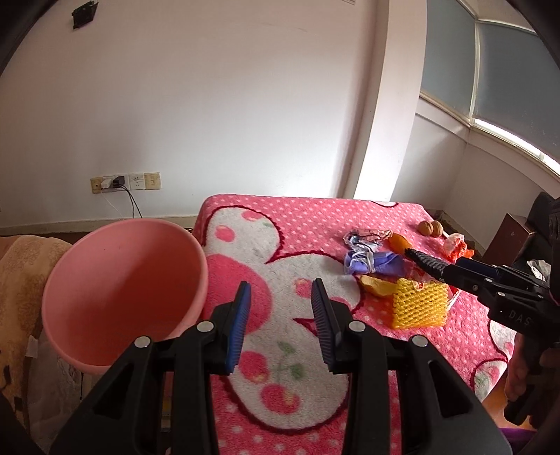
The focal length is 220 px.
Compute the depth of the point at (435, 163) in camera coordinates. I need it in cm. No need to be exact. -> 132 centimeters
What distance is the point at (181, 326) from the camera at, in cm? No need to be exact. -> 15 centimeters
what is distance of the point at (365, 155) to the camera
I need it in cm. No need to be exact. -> 95 centimeters
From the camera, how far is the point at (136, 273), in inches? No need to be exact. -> 11 inches
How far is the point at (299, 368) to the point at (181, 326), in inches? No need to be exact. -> 4 inches
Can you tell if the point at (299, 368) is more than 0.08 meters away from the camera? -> yes
